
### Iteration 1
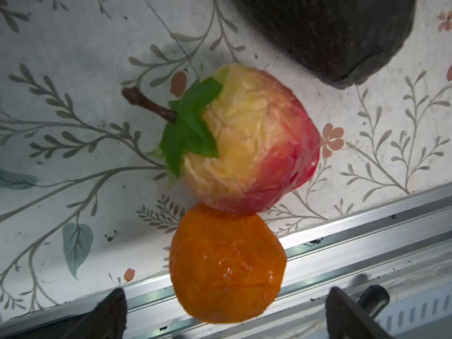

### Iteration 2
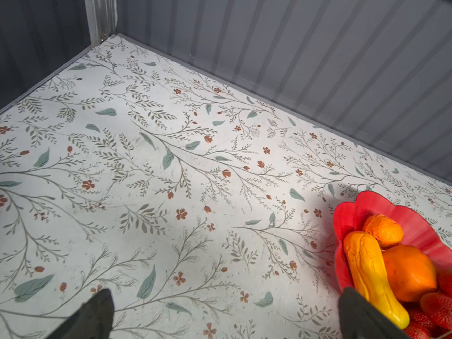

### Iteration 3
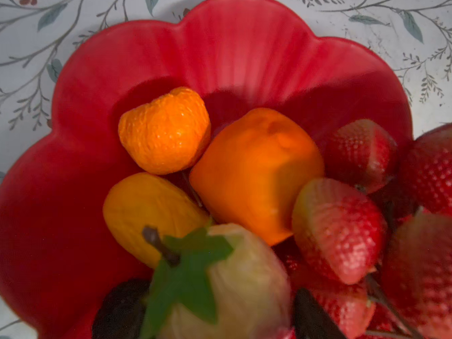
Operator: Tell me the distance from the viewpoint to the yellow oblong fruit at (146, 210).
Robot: Roughly 12.1 cm from the viewpoint.
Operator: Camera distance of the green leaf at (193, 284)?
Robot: Close to 7.1 cm.
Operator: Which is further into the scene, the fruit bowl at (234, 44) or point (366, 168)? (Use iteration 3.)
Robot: The fruit bowl at (234, 44) sits farther back.
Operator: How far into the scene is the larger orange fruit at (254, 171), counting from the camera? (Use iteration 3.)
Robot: Roughly 10.8 cm.
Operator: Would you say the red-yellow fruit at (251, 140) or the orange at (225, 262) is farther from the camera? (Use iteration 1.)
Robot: I'd go with the orange.
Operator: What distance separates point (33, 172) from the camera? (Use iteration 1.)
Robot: Roughly 10.6 cm.
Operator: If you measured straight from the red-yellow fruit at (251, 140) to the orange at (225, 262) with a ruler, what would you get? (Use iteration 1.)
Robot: roughly 4.8 cm
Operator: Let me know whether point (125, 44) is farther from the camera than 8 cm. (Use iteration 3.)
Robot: yes
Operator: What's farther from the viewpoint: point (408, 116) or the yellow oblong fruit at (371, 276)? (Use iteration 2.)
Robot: That's point (408, 116).
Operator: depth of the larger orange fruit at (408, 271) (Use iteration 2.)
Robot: Depth: 30.6 cm.
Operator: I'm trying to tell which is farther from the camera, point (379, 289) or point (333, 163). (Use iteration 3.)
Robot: That would be point (333, 163).
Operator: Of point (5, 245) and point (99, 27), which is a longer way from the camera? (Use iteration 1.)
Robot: That would be point (5, 245).
